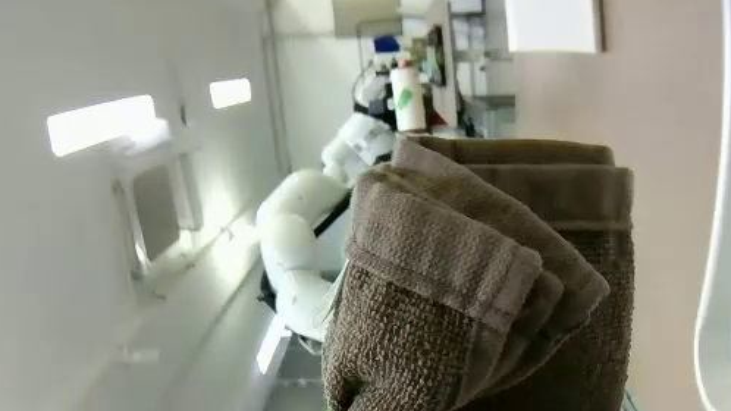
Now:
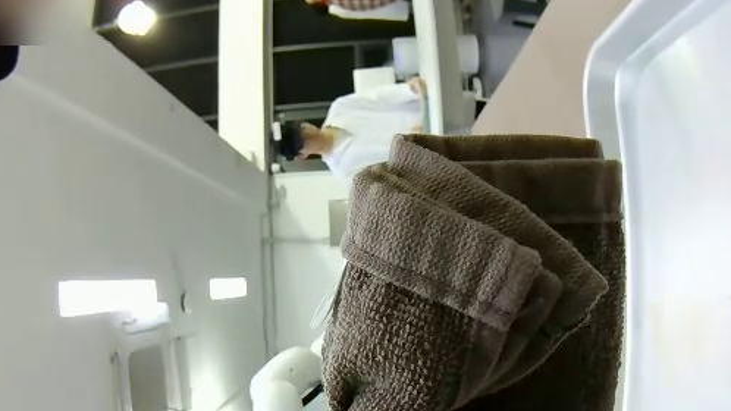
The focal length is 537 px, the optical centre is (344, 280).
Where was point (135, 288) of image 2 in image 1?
[131, 108]
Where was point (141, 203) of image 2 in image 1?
[128, 22]
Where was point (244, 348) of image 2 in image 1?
[253, 153]
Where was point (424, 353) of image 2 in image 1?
moved
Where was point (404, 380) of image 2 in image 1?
moved
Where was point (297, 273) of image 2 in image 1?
[302, 71]
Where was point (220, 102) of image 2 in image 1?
out of view
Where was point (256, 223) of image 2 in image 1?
[255, 24]
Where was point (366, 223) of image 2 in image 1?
moved
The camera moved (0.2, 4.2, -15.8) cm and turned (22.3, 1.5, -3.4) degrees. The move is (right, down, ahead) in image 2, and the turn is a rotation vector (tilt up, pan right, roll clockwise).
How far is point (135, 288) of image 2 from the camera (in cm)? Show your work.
Match in image 1: (131, 108)
Lens distortion: too large to triangulate
Depth ~ 317.2 cm
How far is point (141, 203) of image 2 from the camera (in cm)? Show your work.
Match in image 1: (128, 22)
Lens distortion: too large to triangulate
Depth ~ 332.9 cm
